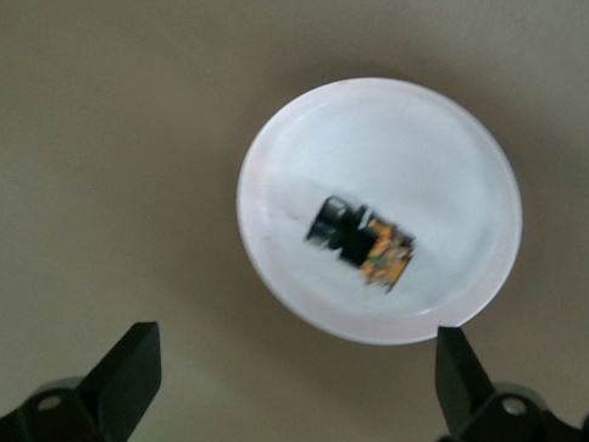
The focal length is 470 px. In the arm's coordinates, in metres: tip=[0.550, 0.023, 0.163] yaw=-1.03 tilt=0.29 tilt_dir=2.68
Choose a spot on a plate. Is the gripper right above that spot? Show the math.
Plate: pixel (383, 144)
Spot straight below the gripper: (374, 191)
Offset right in the picture ≈ 0.005 m
Offset up in the picture ≈ 0.032 m
Picture right, in the arm's axes = (cos(yaw), sin(yaw)) = (cos(-1.03), sin(-1.03)) = (0.515, -0.857)
Picture up, in the arm's axes = (-sin(yaw), cos(yaw)) = (0.857, 0.515)
Move = offset right × picture right + offset up × picture up = 0.005 × (0.515, -0.857) + 0.032 × (0.857, 0.515) = (0.030, 0.012) m
Target = tip + move = (0.550, 0.023) + (0.030, 0.012) = (0.580, 0.035) m
Distance to move = √(0.030² + 0.012²) = 0.032 m
Lined up (within 0.02 m)? 0.032 ≥ 0.02, so no
